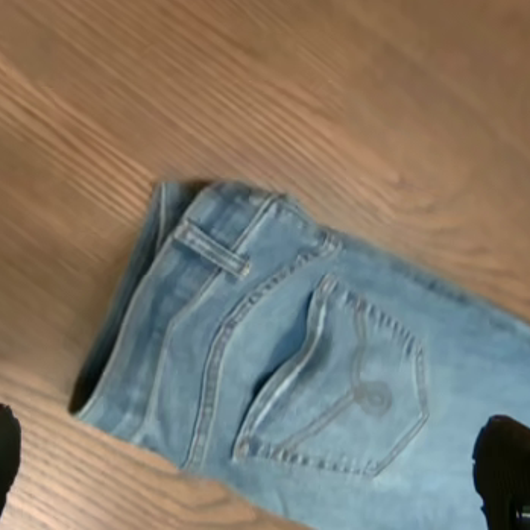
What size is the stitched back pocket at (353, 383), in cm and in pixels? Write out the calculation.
Real size: about 13.5 cm
Endpoints: (307, 466), (391, 318)
Size in the image = sqrt((391 - 307)^2 + (466 - 318)^2) = 170 px
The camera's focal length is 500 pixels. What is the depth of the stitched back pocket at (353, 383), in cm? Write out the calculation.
Distance from the camera = focal length * real size / size in the image = 500 * 13.5 / 170 = 39.7 cm
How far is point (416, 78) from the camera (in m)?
0.407
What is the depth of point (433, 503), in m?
0.412
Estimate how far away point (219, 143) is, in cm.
36.8
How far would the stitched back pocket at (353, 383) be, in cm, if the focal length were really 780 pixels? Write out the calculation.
Distance from the camera = focal length * real size / size in the image = 780 * 13.5 / 170 = 61.9 cm
